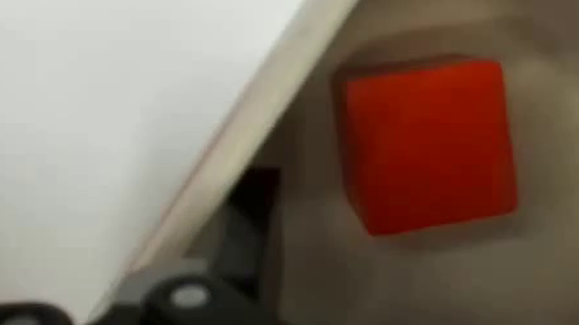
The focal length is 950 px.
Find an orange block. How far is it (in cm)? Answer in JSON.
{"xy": [419, 113], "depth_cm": 18.1}
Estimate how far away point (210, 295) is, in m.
0.12
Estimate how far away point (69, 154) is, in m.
0.20
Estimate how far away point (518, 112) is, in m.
0.20
